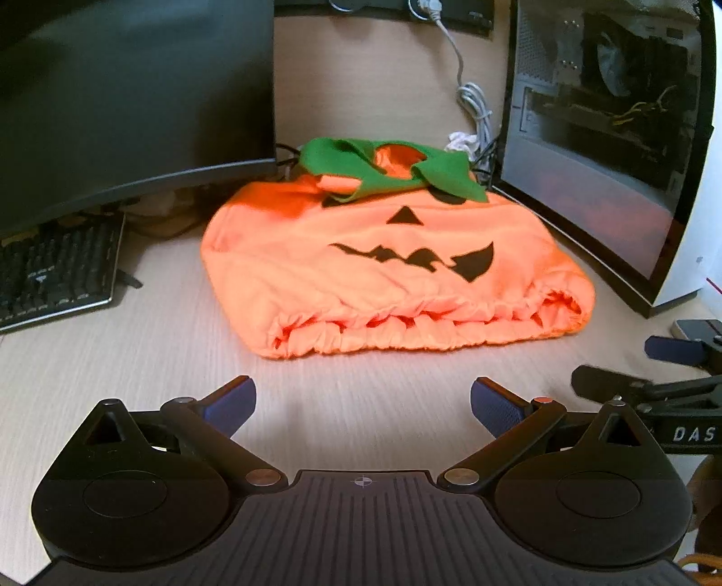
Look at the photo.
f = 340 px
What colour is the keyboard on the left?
The keyboard is black.
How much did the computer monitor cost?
Can't tell from the photo.
Identify whichever of the green leaf collar @ (388, 169) and the orange pumpkin costume @ (384, 275) lies farther from the camera.
green leaf collar
checking depth order, the gathered elastic hem @ (407, 330) or the computer case @ (609, 135) nearer the camera?
gathered elastic hem
Depth of the pale wood-grain counter @ (135, 361) from the viewer, in mm? Digits only.
211
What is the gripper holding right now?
Nothing; its jaws are empty.
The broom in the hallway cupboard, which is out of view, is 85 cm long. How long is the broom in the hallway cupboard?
The broom is 85 cm long.
